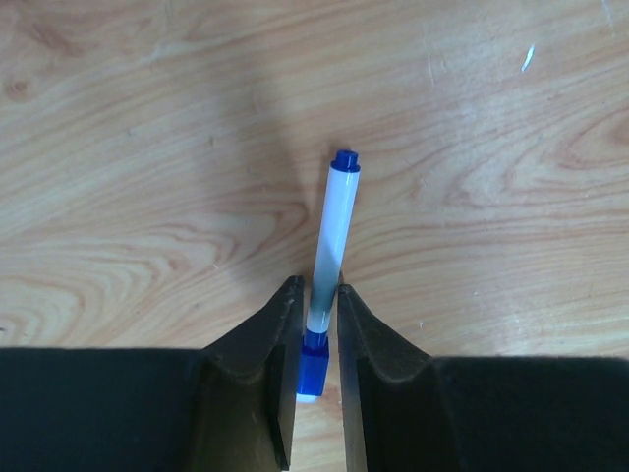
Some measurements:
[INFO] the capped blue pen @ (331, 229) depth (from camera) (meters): 0.13
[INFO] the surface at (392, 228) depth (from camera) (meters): 0.14
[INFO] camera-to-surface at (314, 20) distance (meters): 0.11
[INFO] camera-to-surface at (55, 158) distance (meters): 0.13
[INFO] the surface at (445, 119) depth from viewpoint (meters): 0.12
